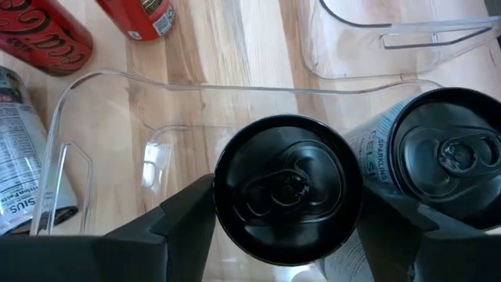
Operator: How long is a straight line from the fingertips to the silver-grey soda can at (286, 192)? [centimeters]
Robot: About 2.1 cm
